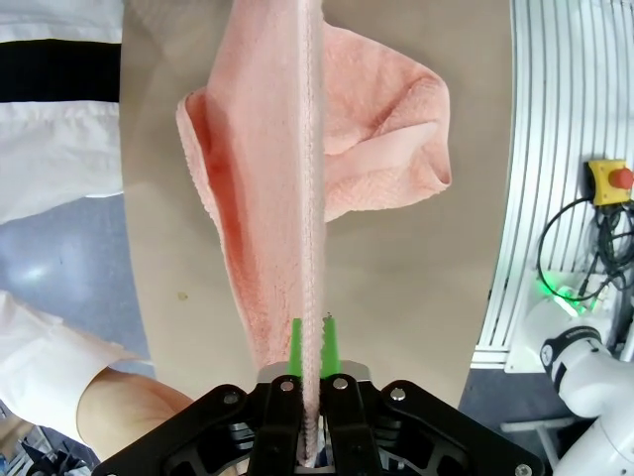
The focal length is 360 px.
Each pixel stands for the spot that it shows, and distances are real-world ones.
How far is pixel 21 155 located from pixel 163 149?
22.3cm

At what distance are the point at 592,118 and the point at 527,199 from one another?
0.218m

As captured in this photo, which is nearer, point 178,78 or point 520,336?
point 178,78

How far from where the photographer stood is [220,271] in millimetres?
554

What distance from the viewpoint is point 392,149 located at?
15.46 inches

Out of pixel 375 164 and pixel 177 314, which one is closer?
pixel 375 164

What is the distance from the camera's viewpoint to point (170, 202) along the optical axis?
1.743 feet

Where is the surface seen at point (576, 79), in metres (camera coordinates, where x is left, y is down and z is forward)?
(-0.478, -0.302, 0.484)

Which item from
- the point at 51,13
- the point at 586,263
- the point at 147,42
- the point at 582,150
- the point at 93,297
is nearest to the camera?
the point at 51,13

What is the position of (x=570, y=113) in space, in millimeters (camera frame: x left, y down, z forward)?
(-465, -239, 507)

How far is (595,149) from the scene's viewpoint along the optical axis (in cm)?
51.6

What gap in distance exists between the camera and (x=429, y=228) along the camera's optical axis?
1.583 feet

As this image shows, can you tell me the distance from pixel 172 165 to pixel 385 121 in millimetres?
322

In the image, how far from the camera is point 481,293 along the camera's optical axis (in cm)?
49.8

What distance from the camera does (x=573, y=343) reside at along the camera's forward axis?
1.573 ft

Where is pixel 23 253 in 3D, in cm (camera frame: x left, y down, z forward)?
(189.7, 5.9, 176.9)

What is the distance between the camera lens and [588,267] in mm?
584

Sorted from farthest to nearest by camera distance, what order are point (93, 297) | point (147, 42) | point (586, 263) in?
point (93, 297) → point (586, 263) → point (147, 42)

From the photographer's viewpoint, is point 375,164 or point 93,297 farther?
point 93,297

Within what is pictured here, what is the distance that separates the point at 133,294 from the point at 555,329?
1793mm

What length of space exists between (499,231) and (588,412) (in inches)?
13.05

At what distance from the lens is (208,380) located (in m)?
0.635

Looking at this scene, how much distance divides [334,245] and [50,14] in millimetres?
551
